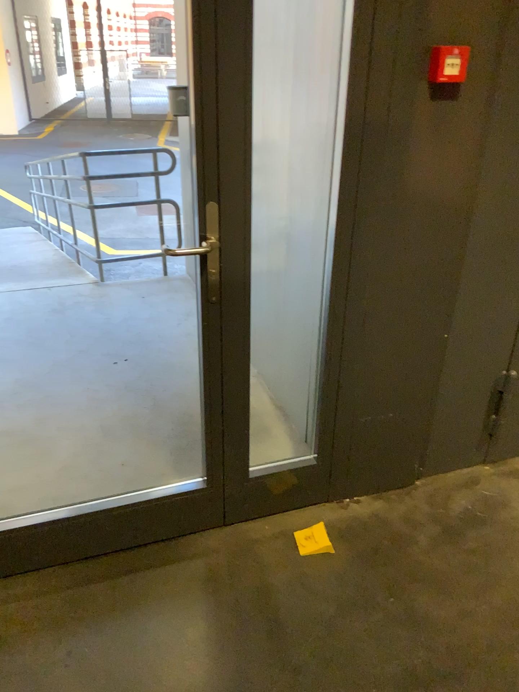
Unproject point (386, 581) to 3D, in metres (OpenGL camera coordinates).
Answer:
(0.41, -0.78, -1.85)

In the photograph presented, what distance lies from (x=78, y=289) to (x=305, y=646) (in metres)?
2.86

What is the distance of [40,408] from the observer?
2689 millimetres

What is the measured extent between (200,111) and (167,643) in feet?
4.78

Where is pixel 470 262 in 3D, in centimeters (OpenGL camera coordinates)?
(71, 25, -192)

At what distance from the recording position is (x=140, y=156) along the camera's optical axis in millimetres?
3645

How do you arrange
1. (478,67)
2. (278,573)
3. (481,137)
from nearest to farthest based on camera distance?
(478,67) → (481,137) → (278,573)

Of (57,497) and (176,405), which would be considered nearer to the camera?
(57,497)

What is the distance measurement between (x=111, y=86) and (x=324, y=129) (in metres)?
2.08

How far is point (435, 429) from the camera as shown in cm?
224

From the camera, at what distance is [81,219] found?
11.5 feet

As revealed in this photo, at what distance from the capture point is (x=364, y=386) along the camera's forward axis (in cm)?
198

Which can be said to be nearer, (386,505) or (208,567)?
(208,567)

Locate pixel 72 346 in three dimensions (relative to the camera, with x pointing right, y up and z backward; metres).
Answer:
(-1.04, -0.04, -3.23)

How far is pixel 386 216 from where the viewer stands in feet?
5.60

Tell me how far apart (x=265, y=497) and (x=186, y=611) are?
48 centimetres

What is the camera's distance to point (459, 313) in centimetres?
201

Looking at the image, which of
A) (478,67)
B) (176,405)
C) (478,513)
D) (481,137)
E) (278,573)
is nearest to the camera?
(478,67)

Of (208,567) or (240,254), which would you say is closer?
(240,254)

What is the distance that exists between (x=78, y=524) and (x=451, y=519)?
131 cm

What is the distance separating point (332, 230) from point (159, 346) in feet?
5.91

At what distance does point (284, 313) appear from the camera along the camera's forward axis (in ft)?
7.93

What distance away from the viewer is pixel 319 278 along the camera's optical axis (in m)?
2.04
